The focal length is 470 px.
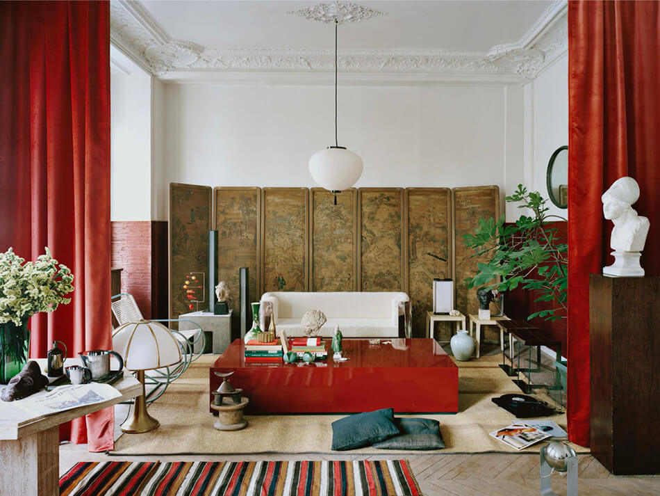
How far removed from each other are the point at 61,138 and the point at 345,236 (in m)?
3.98

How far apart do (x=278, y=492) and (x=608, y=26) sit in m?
3.88

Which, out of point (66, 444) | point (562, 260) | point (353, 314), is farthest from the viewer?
point (353, 314)

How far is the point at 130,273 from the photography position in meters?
6.34

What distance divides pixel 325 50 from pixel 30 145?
3.92 m

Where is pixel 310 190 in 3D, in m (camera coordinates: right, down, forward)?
(-0.27, -0.81, 6.71)

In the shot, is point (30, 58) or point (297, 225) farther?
point (297, 225)

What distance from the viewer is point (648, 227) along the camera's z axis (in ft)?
10.1

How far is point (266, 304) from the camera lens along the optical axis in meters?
5.65

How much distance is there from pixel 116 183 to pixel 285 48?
2876 mm

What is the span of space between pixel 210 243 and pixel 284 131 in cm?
195

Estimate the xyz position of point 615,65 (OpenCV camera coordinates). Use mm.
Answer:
(2051, -1306, 3402)

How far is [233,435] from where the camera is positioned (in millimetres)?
3646

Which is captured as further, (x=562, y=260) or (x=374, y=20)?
(x=374, y=20)

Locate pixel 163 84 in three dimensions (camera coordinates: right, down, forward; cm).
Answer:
(-236, -231, 671)

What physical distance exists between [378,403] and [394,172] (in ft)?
12.2

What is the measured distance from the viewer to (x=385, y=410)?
149 inches

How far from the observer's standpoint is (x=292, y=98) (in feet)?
22.3

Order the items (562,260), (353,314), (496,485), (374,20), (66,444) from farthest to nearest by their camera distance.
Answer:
(353,314)
(374,20)
(562,260)
(66,444)
(496,485)

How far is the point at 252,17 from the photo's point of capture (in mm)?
5168

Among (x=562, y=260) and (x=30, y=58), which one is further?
(x=562, y=260)

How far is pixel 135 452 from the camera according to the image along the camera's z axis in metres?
3.39

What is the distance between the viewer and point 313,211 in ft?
22.0
